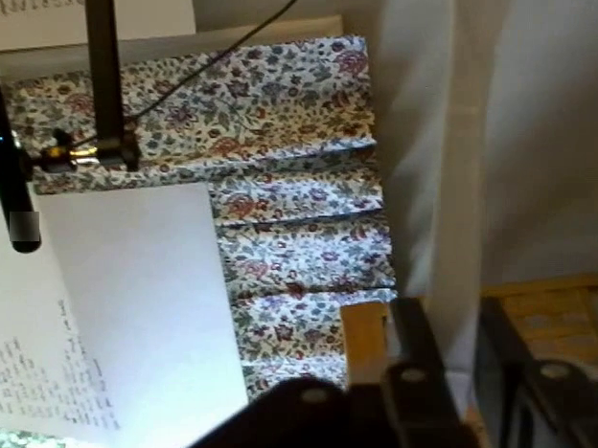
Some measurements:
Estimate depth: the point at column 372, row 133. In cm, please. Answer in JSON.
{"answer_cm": 133}
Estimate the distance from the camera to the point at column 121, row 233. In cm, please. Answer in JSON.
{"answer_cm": 139}
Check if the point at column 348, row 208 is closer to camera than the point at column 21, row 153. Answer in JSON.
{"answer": false}
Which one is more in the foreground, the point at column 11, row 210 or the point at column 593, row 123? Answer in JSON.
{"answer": "point at column 11, row 210"}
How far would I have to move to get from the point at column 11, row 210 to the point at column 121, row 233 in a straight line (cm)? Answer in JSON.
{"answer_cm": 70}
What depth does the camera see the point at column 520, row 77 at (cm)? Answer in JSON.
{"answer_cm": 134}
